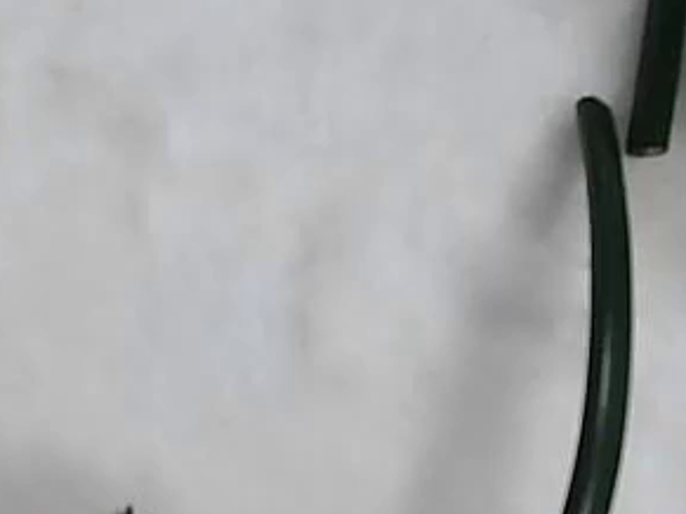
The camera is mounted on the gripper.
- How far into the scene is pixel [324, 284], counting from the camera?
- about 149 mm
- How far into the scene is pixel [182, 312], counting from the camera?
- about 150 mm
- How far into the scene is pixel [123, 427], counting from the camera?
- about 146 mm
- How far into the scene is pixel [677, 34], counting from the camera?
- about 151 mm
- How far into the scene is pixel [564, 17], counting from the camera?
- about 155 mm
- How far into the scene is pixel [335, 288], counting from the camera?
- about 149 mm
